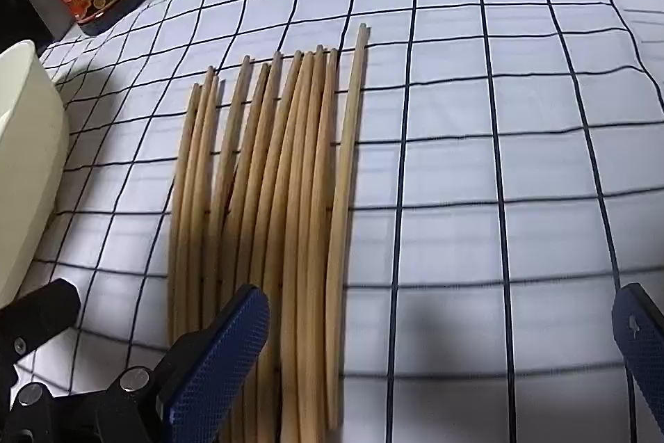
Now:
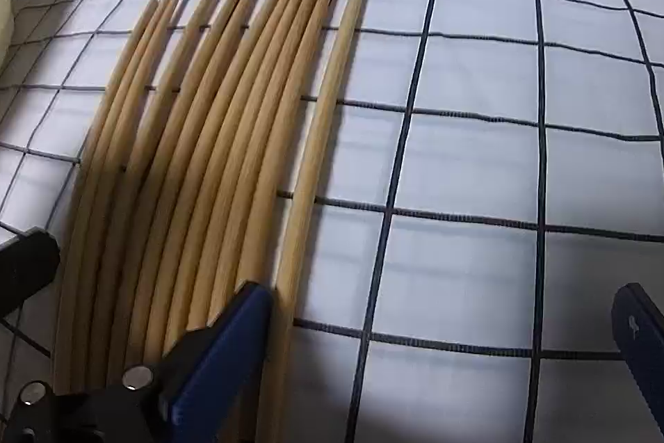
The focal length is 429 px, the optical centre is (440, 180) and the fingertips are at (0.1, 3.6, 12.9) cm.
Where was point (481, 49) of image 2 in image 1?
[448, 88]
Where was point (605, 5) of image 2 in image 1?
[539, 34]
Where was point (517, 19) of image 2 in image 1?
[473, 61]
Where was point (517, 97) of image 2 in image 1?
[477, 119]
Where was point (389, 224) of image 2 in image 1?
[400, 217]
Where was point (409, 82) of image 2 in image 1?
[401, 121]
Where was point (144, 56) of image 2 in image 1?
[204, 130]
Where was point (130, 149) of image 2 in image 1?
[209, 198]
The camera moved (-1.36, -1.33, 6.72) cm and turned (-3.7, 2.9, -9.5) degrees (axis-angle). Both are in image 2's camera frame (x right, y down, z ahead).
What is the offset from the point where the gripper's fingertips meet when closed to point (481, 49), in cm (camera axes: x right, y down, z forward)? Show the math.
In image 1: (448, 88)
Lens distortion: small
Corrected for the turn = (448, 88) rotated by (3.7, -2.9, 9.5) degrees = (444, 60)
Parallax in x = 444 − 481 = -37 px
Pixels from centre = 444 − 440 = 4 px
Depth = (focal length × move right − pixels from centre × move ahead) ÷ parallax = (429 × (-1.36) − 4 × 6.72) ÷ (-37) = (-583.44 − 26.88) ÷ (-37) = -610.32 ÷ (-37) = 16.5 cm
Right of the camera ≈ 1.6 cm
Down from the camera ≈ -5.3 cm
From the fingertips = (right, down, depth) − fingertips = (1.6, -5.3, 16.5) − (0.1, 3.6, 12.9) = (1.5, -8.9, 3.6) cm
Between the fingers? no
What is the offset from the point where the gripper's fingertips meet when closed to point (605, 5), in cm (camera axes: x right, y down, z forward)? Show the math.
In image 1: (539, 34)
Lens distortion: too large to triangulate
Estimated depth ≈ 18.1 cm
Right of the camera ≈ 7.8 cm
Down from the camera ≈ -8.4 cm
From the fingertips = (right, down, depth) − fingertips = (7.8, -8.4, 18.1) − (0.1, 3.6, 12.9) = (7.7, -12.0, 5.2) cm
Between the fingers? no
